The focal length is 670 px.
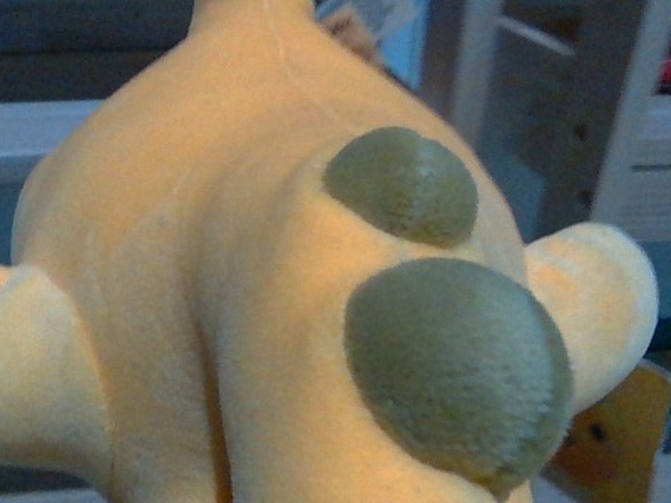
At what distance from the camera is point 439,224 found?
0.072 m

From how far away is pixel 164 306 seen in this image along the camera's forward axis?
10.9 cm

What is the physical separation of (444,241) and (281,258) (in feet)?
0.058

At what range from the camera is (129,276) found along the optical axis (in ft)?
0.375

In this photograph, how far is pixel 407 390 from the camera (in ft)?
0.194

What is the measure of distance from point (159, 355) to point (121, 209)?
30 mm

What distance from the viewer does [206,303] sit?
0.098 m

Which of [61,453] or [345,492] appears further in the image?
[61,453]

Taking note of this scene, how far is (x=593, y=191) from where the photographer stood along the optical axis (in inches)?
16.84

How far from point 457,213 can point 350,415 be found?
26 mm

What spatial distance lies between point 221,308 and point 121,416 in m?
0.044

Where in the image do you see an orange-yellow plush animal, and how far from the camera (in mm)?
[233, 320], 77 mm

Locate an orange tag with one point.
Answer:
[618,445]

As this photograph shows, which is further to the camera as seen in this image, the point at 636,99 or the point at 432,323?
the point at 636,99

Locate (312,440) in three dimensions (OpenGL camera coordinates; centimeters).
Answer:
(-0.2, -1.8, -6.2)

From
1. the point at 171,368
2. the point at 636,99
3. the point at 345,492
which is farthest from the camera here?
the point at 636,99

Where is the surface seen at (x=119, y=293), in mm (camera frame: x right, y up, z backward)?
(-38, -7, -115)

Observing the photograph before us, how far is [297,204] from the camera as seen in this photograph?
75 millimetres

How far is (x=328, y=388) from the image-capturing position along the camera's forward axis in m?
0.063
